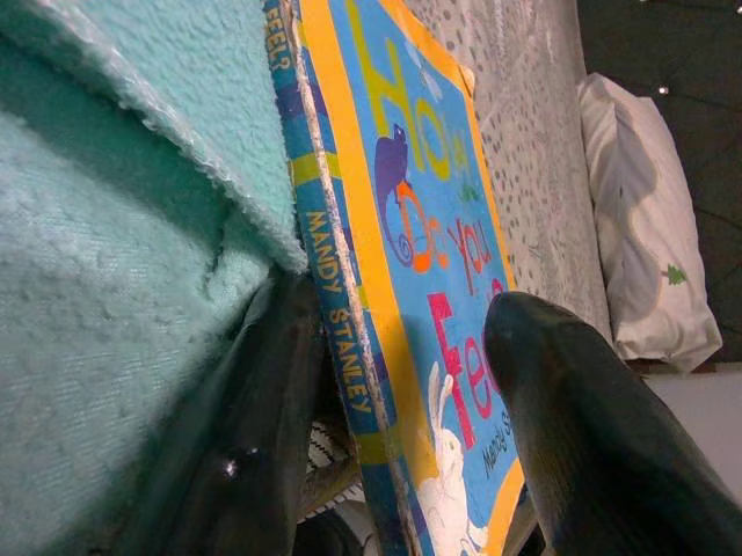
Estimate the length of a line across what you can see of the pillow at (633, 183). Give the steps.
Real span ≈ 64.2 cm
Endpoints: (611, 81), (673, 365)
Span in pixels = √((673 - 611)² + (365 - 81)²) = 291 px
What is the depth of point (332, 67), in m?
0.113
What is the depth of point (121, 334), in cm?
6.6
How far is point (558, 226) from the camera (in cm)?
53.8
